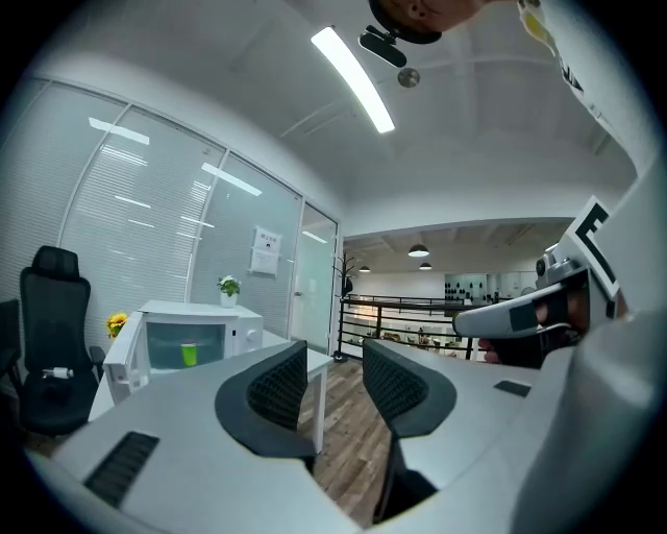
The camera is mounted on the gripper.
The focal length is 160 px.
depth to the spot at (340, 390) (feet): 5.2
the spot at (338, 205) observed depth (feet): 10.0
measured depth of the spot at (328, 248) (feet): 9.3
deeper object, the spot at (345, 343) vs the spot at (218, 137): spot at (345, 343)
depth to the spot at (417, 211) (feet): 7.7
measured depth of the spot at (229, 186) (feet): 4.4
